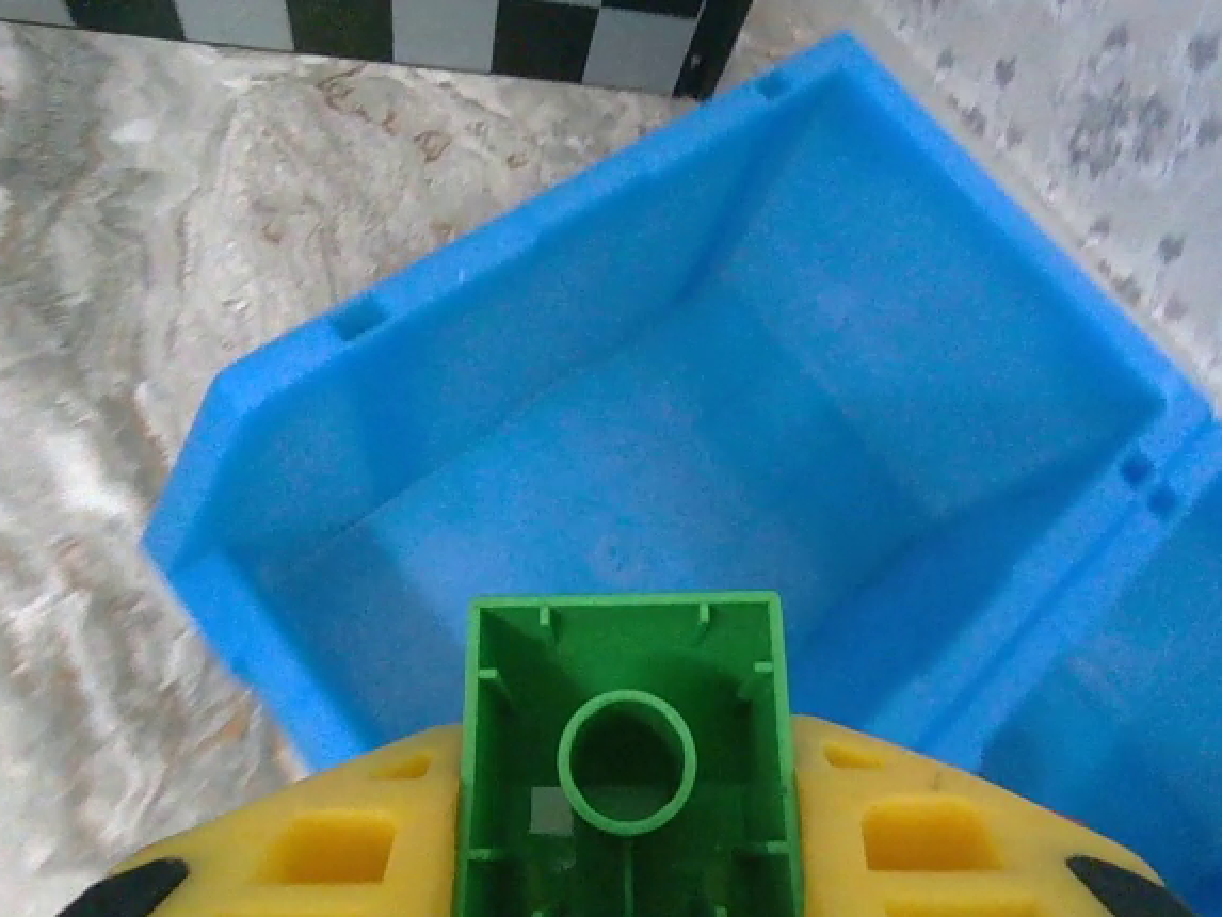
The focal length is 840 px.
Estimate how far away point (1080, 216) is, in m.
0.412
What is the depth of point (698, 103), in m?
0.374
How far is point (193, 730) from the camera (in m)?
0.245
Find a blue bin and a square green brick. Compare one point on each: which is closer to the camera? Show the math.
Blue bin: pixel (779, 355), depth ≈ 32.9 cm
Square green brick: pixel (628, 787), depth ≈ 9.8 cm
Comparison: 9.8 < 32.9
Closer: square green brick
